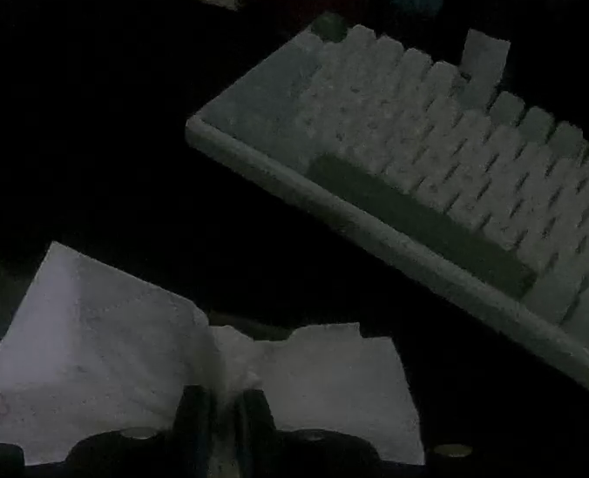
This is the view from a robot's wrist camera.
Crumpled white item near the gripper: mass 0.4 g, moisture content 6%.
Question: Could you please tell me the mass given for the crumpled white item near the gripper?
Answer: It's given as 0.4 g.

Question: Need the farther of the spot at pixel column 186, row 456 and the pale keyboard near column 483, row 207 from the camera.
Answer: pale keyboard near column 483, row 207

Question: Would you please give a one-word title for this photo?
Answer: Dimness

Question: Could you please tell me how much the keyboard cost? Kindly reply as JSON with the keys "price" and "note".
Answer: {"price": null, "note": "The price can't be told from the photo."}

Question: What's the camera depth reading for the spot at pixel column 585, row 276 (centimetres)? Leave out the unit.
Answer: 28.0

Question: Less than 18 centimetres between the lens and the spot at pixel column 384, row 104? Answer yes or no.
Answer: no

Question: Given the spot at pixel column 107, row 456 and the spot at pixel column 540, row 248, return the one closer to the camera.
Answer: spot at pixel column 107, row 456

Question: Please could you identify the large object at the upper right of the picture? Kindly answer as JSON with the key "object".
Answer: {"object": "keyboard"}

